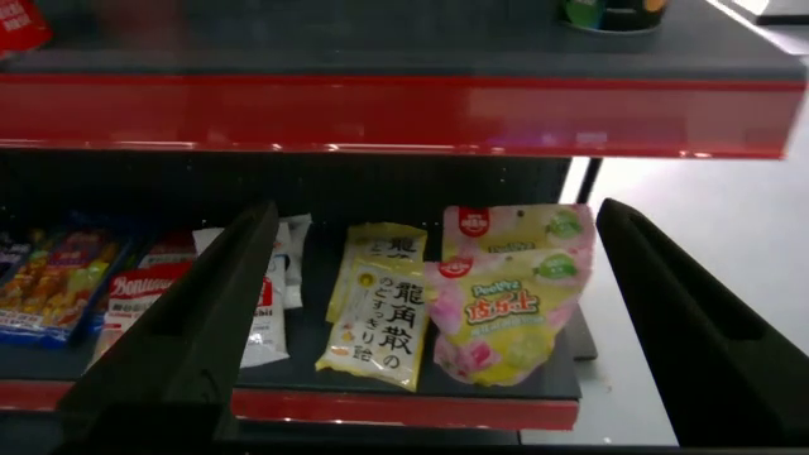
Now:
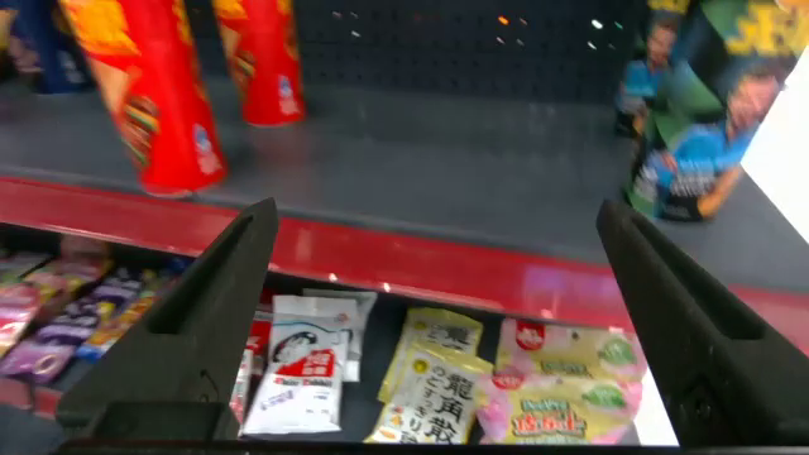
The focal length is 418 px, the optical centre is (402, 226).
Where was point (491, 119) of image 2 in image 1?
out of view
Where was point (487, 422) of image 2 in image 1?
[439, 317]
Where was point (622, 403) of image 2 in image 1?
[573, 270]
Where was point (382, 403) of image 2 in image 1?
[330, 324]
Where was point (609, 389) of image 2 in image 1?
[560, 258]
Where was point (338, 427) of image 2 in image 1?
[285, 355]
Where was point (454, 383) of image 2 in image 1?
[404, 291]
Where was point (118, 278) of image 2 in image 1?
[1, 243]
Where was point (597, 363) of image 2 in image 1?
[544, 238]
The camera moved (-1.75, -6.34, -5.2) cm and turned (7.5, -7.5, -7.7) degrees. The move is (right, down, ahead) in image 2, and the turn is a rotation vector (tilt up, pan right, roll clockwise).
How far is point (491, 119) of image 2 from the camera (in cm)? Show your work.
In image 1: out of view, so can't triangulate
Depth by eye ≈ 45.8 cm
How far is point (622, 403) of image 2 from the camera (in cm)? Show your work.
In image 1: (573, 270)
Lens distortion: small
Corrected for the turn = (573, 270) rotated by (-7.5, 7.5, 7.7) degrees = (634, 360)
Shift in y = 360 − 403 = -43 px
Pixels from centre = 360 − 226 = 134 px
Depth = (focal length × move down − pixels from centre × move ahead) ÷ shift = (418 × (-6.34) − 134 × (-5.2)) ÷ (-43) = (-2650.12 − (-696.8)) ÷ (-43) = -1953.32 ÷ (-43) = 45.4 cm
